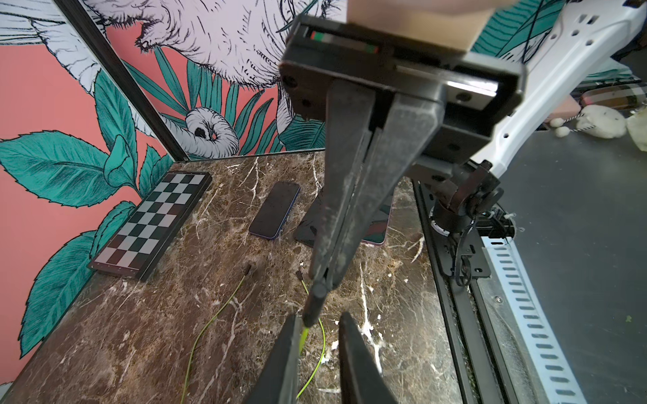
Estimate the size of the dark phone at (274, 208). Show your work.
Physical size ≈ 14.6 cm
Opposite edges: (260, 236), (288, 182)
Size in the image = √((288 − 260)² + (236 − 182)²) = 61 px
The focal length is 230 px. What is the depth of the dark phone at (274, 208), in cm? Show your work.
Distance from the camera = focal length × physical size / size in the image = 230 × 14.6 / 61 = 55.0 cm
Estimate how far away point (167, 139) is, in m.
0.744
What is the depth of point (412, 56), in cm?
9.4
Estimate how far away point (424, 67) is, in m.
0.093
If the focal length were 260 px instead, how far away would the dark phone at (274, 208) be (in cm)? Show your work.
Distance from the camera = focal length × physical size / size in the image = 260 × 14.6 / 61 = 62.2 cm
